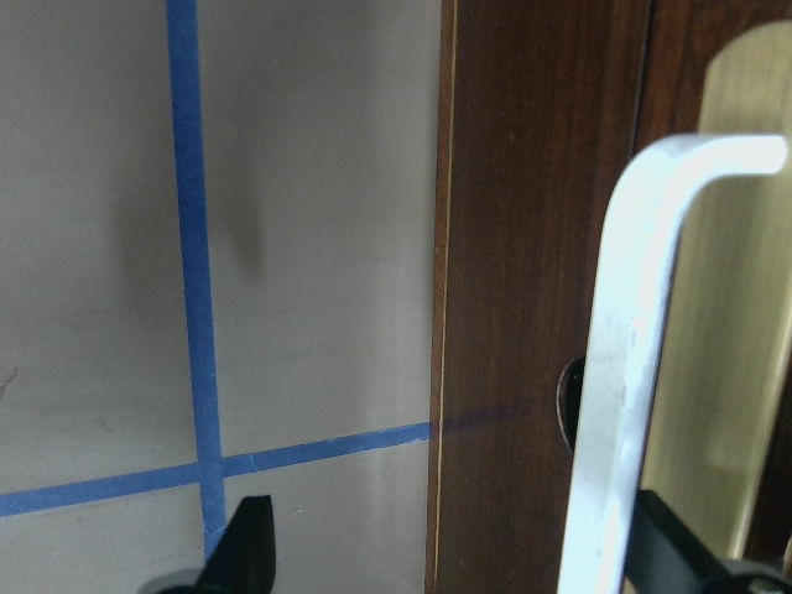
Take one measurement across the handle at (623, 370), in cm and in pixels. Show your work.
True size: about 8.9 cm
Endpoints: (567, 519), (714, 136)
Apparent size = sqrt((714 - 567)^2 + (519 - 136)^2) = 410 px
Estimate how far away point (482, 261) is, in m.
0.232
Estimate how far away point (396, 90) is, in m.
0.243
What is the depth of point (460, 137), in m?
0.233
